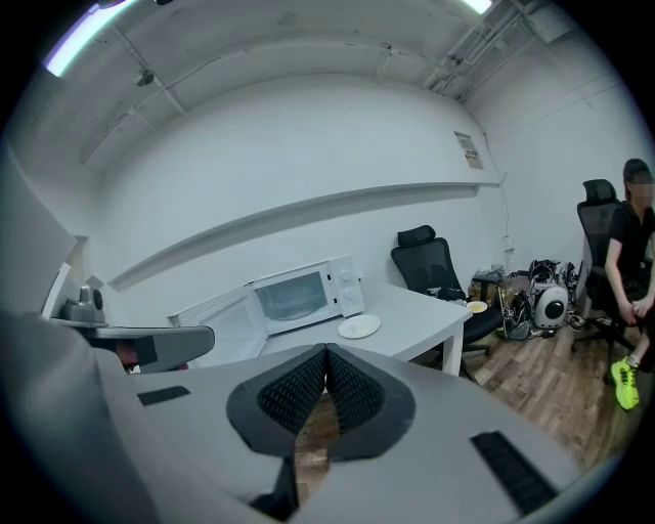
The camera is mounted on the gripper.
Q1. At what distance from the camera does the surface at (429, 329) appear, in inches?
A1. About 15.4 inches.

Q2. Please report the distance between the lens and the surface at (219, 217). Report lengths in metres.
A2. About 1.052 metres.

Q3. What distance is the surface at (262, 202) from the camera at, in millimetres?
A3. About 1091 millimetres.

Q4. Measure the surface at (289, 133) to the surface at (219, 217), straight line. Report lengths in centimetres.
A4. About 92.8 centimetres.

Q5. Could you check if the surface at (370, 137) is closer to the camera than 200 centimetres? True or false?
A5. True.

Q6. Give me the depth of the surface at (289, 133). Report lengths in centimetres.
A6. About 108.4 centimetres.

